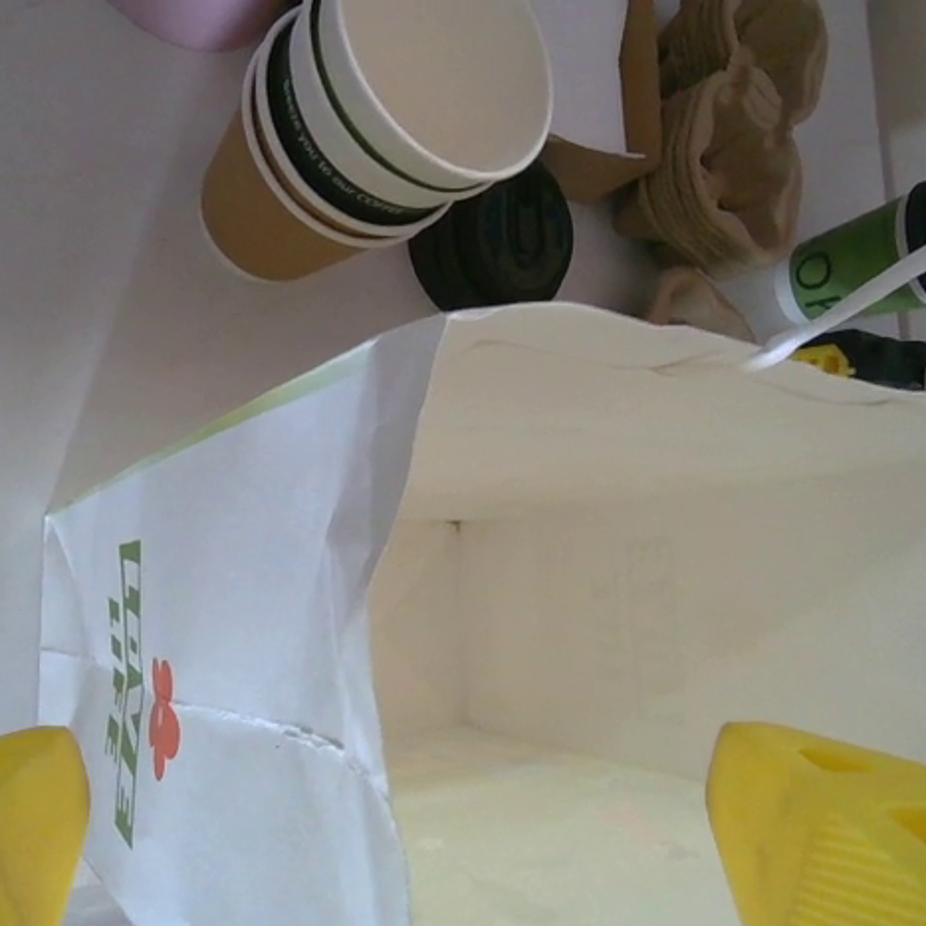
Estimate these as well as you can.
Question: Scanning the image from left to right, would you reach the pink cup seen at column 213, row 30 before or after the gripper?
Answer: before

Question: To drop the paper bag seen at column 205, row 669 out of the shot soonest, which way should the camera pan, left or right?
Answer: right

